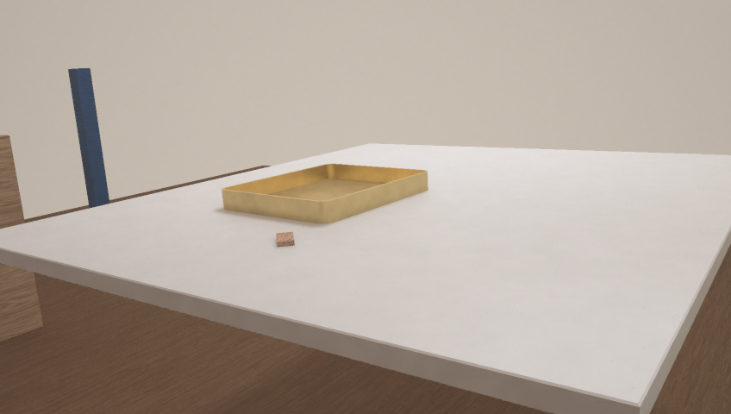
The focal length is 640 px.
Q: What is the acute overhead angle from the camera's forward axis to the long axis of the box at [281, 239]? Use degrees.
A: 8°
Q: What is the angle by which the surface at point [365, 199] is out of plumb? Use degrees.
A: 0°
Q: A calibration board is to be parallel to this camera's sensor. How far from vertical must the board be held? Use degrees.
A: 13°
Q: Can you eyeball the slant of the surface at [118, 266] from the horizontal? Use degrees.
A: 0°
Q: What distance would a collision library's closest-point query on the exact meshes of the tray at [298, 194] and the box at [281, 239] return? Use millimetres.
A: 88mm
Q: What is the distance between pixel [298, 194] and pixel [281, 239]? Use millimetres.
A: 376mm
